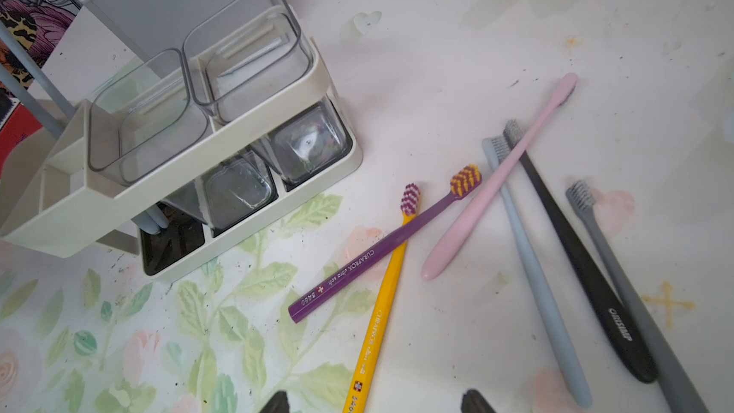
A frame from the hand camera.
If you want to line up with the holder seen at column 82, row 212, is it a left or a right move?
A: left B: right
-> A
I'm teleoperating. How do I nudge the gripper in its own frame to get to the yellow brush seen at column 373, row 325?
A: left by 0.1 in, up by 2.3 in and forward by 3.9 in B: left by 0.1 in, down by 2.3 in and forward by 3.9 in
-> B
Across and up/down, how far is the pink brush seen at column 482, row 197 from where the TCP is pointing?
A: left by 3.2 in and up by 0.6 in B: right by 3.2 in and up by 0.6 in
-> B
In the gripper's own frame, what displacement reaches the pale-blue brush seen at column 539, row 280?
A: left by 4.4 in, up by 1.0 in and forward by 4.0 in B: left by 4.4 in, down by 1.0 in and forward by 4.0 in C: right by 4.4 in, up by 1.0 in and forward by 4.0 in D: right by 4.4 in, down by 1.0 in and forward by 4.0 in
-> D
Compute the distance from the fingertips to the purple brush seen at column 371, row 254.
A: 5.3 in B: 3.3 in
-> A
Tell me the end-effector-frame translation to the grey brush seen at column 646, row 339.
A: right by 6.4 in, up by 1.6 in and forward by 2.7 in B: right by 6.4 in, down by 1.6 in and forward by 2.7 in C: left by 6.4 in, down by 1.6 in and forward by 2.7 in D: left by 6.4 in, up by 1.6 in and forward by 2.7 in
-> B
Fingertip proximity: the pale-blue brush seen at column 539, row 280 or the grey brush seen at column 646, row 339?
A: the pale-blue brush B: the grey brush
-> A
